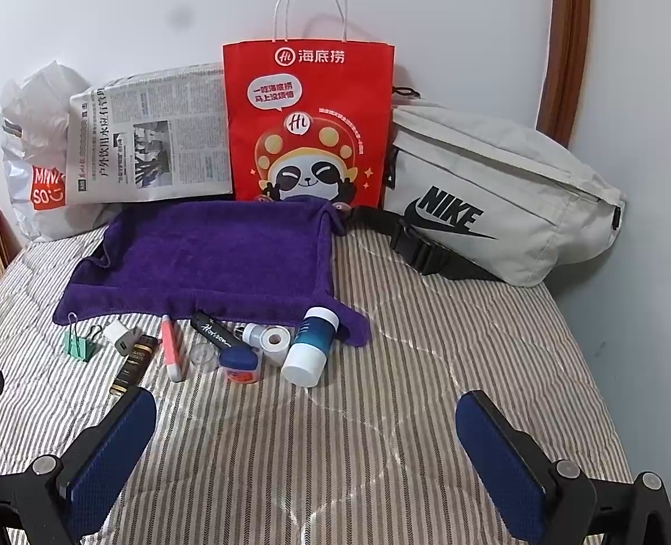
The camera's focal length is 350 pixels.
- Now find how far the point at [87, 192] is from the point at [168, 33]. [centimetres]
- About 28.6cm apart.
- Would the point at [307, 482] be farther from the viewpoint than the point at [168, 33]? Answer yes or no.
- no
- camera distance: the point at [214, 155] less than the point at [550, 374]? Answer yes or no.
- no
